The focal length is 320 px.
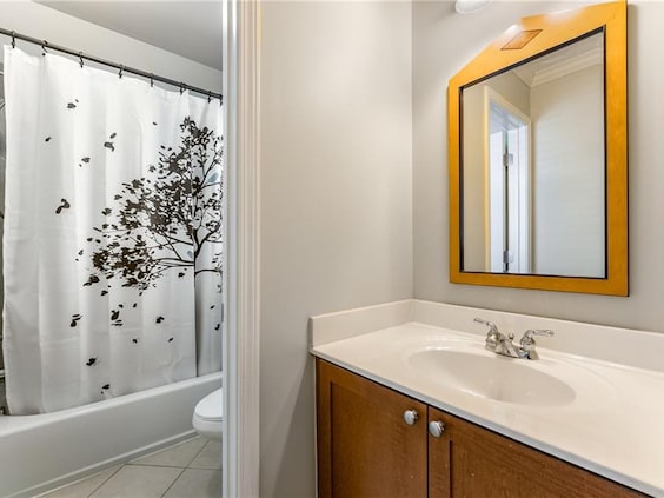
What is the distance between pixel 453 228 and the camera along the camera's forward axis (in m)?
1.29

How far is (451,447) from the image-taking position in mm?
708

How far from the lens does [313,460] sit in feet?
3.72

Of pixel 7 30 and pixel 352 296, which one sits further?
pixel 7 30

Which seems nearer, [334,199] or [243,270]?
[243,270]

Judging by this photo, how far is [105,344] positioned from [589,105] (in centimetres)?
237

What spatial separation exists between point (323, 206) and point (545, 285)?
2.65 feet

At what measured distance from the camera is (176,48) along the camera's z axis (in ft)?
7.16

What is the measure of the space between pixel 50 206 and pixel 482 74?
2.04 m

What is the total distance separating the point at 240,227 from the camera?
3.19 ft

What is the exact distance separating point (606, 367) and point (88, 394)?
2.23 meters

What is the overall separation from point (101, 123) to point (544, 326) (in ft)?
7.44

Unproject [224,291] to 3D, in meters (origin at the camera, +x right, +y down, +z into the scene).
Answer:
(-0.34, 0.13, 1.02)

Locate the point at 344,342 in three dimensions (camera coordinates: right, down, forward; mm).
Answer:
(48, 338, 1159)

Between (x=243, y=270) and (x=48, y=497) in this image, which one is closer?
(x=243, y=270)

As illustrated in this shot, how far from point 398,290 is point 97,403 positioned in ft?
5.37

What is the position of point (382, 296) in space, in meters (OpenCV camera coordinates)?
(0.21, 0.20, 1.34)

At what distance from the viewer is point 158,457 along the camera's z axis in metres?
1.72

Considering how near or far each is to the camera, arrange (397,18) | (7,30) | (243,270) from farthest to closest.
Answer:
(7,30) > (397,18) > (243,270)

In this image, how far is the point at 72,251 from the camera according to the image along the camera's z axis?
1657 mm

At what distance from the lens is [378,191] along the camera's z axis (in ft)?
4.37

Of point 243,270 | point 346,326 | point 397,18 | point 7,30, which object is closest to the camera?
point 243,270

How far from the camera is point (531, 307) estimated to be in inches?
42.9
